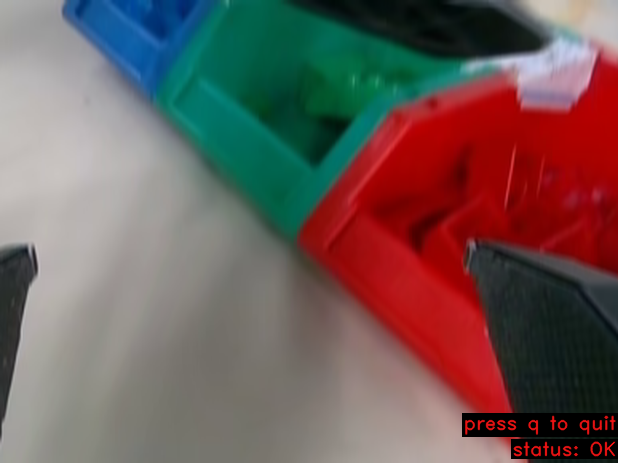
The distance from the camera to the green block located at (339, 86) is 321 mm.
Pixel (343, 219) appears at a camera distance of 239 mm.
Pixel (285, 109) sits 337 mm from the camera.
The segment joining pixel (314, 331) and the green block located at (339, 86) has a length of 128 mm.
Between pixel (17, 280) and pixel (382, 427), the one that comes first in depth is pixel (17, 280).
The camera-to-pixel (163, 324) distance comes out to 256 mm.
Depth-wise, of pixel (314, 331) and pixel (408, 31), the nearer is pixel (408, 31).
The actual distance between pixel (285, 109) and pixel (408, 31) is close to 165 mm.
